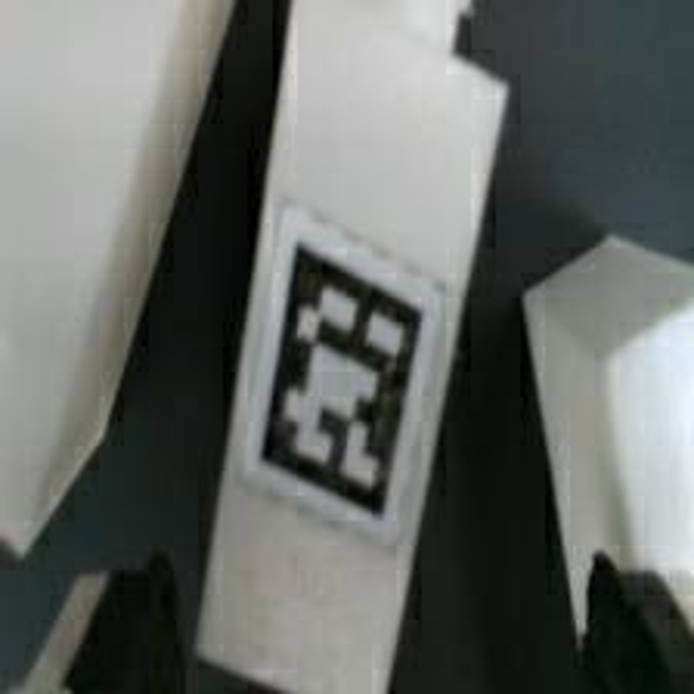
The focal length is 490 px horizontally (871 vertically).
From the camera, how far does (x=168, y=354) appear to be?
0.101 m

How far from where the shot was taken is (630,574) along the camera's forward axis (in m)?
0.079

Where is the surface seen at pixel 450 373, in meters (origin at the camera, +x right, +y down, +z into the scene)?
(0.022, 0.004, 0.107)

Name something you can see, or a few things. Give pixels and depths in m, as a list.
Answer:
- square tag [348, 367]: 0.073 m

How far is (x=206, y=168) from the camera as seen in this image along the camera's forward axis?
0.096 metres

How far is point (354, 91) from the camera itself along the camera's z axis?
68 millimetres

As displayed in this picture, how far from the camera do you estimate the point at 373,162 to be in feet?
0.228

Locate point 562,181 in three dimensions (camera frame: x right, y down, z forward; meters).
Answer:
(0.044, -0.019, 0.104)

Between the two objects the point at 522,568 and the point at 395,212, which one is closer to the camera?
the point at 395,212

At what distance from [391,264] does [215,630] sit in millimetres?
42

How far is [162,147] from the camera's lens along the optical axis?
0.077 meters

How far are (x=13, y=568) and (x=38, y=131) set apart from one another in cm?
6.4

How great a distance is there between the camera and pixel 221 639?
7.6cm

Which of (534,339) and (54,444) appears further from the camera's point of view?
(534,339)

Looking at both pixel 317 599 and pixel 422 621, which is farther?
pixel 422 621

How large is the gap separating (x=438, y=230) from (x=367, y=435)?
2.0 centimetres

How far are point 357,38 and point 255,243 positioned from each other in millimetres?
40

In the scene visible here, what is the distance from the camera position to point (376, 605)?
78 mm
